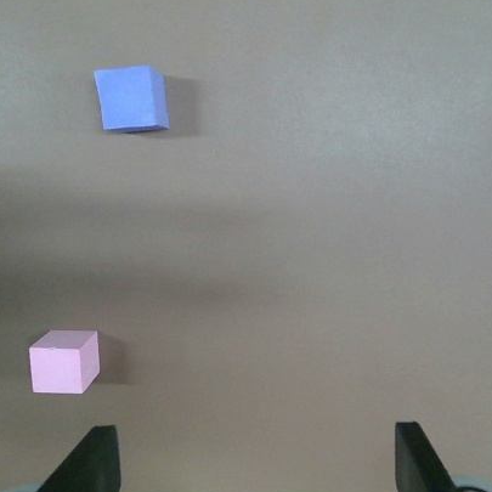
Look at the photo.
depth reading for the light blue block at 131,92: 49.6 cm
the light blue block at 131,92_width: 6.8 cm
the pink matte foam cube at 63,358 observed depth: 55.9 cm
